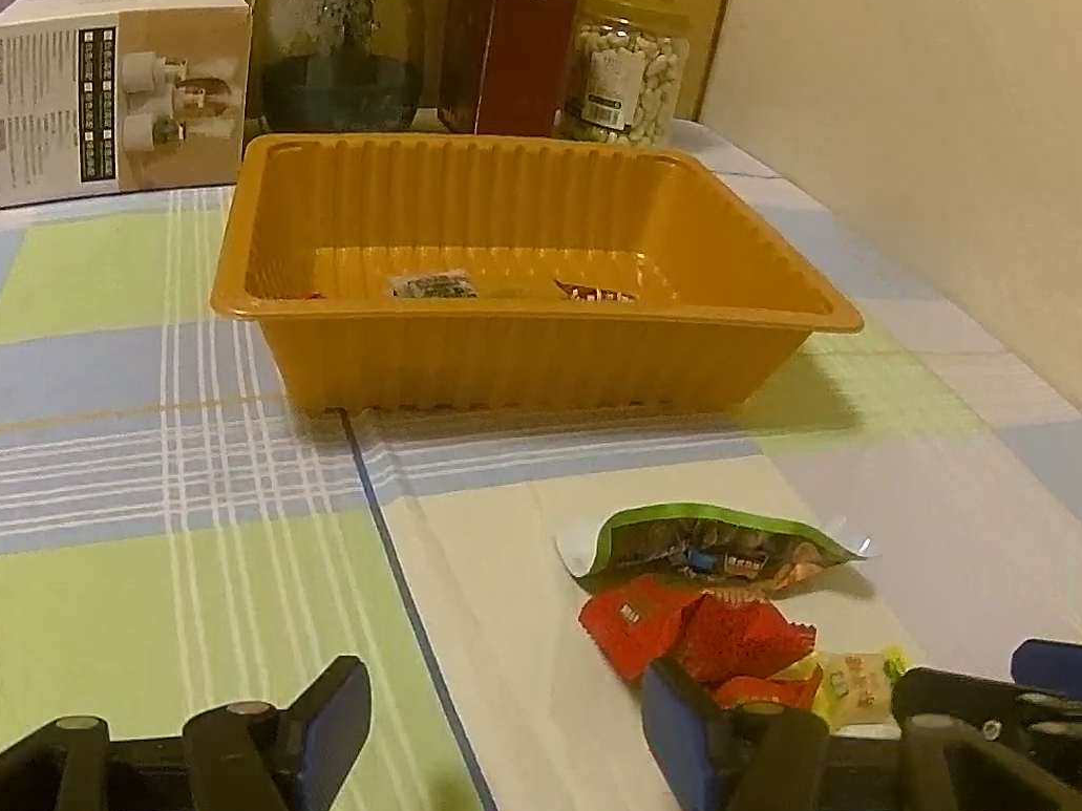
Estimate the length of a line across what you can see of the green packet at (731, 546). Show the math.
Actual size: about 11.3 cm
Edges: (558, 534), (867, 556)
Apparent size = sqrt((867 - 558)^2 + (556 - 534)^2) = 310 px
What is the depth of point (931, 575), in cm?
29.5
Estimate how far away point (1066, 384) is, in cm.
44.4
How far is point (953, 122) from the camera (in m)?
0.486
